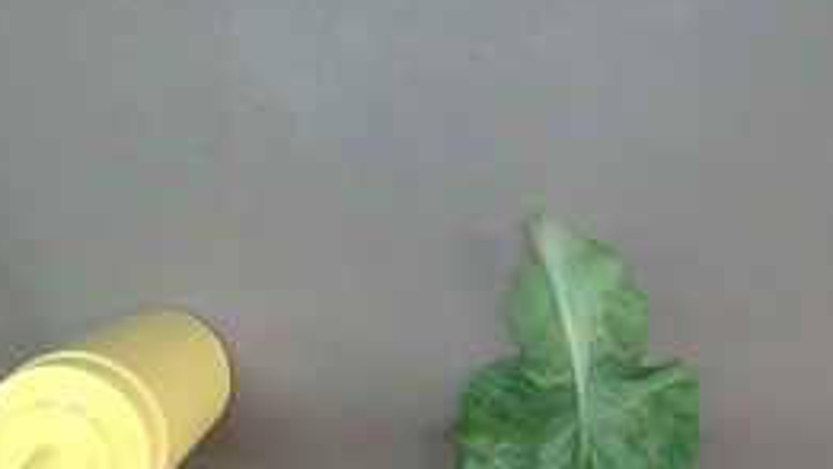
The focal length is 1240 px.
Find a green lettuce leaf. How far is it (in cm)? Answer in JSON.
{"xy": [576, 438], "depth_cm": 56.4}
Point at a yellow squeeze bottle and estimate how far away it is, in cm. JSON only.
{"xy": [94, 422], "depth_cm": 40.9}
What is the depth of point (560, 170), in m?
0.56
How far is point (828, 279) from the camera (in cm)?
57.2
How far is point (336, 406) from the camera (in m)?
0.58
